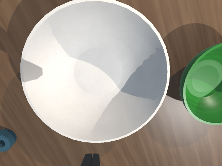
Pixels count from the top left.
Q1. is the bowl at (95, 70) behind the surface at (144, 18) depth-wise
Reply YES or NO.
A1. YES.

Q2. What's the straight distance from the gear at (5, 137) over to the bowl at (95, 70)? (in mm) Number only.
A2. 162

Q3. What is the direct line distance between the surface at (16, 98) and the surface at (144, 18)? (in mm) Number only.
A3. 202

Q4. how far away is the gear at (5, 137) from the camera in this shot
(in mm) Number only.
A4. 209

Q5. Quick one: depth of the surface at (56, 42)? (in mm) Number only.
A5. 173

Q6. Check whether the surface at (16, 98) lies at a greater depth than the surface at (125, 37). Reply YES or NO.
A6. YES.

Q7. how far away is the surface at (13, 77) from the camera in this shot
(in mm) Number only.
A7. 203

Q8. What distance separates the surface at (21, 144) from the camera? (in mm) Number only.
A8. 232

